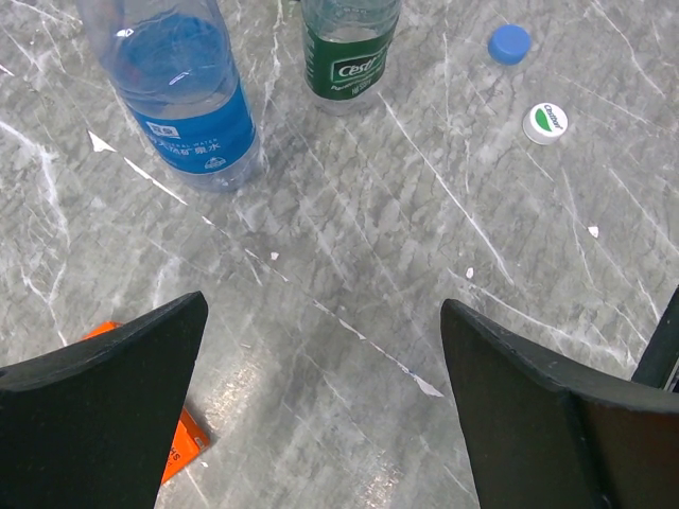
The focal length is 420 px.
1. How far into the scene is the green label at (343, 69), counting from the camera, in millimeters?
It's 265 mm away.
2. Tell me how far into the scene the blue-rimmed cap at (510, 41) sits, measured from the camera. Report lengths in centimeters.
I'd say 35 cm.
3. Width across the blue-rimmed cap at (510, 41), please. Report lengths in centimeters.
Best guess: 3 cm.
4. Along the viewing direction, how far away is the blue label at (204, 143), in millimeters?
Estimated at 232 mm.
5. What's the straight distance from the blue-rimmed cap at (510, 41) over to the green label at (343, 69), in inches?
Roughly 7 in.
